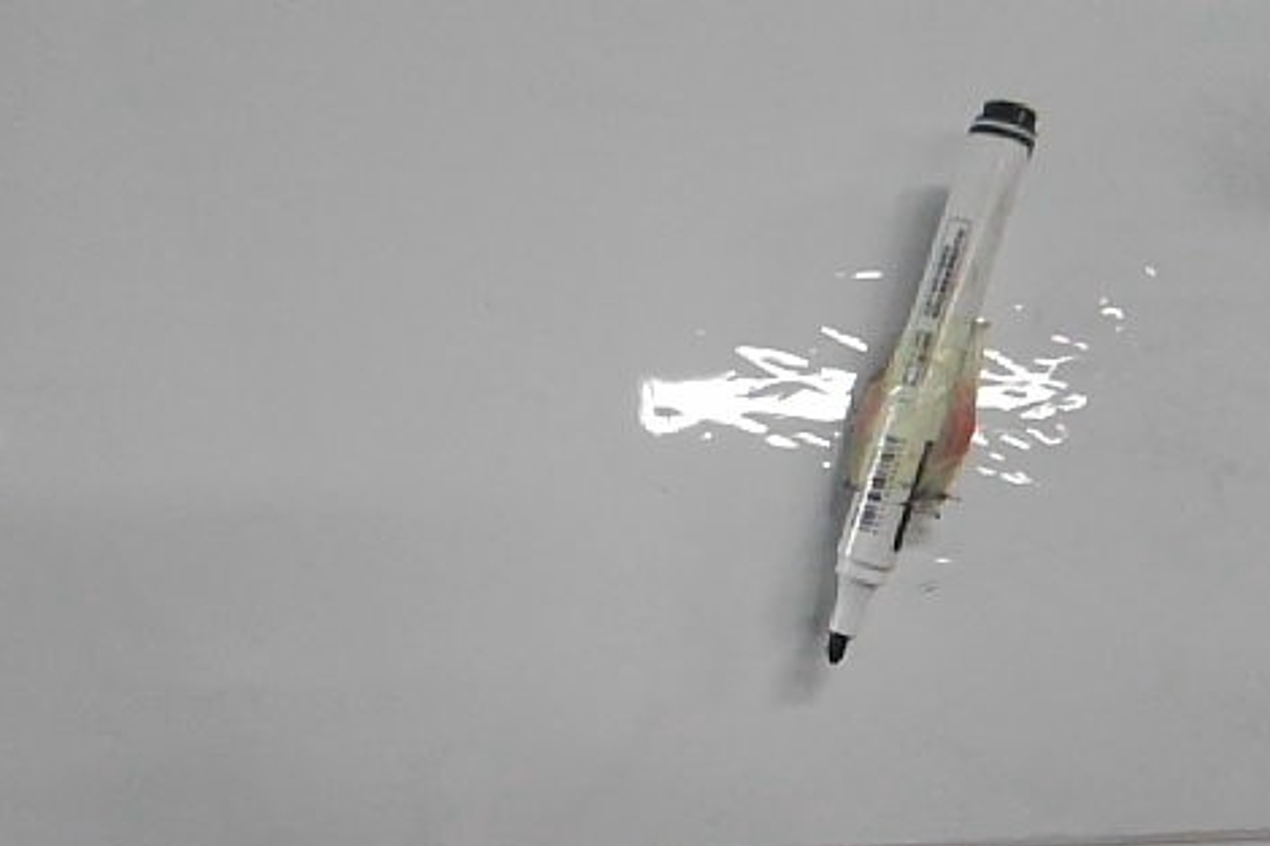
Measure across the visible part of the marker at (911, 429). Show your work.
Actual span ≈ 12.7 cm
Endpoints: (827, 641), (1034, 125)
Apparent span = sqrt((1034 - 827)^2 + (641 - 125)^2) = 556 px
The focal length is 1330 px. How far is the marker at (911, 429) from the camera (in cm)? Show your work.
Distance = focal length * actual span / apparent span = 1330 * 12.7 / 556 = 30.4 cm
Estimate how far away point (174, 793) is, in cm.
33.4
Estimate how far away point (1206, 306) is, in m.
0.340
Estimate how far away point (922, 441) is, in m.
0.314
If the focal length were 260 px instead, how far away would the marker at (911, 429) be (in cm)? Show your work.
Distance = focal length * actual span / apparent span = 260 * 12.7 / 556 = 5.9 cm
